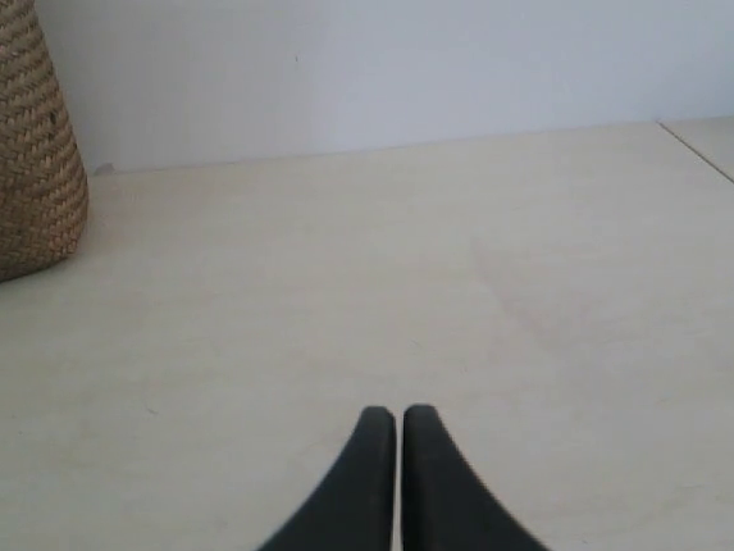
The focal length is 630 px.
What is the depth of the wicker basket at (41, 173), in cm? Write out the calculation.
Real size ≈ 17.8 cm
Edge pixels: (42, 35), (42, 268)
Size in the image = 268 − 35 = 233 px
Distance = focal length × real size ÷ size in the image = 630 × 17.8 ÷ 233 = 48.1 cm
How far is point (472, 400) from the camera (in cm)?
36.6
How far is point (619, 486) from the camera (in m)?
0.313
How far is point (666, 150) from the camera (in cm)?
62.8
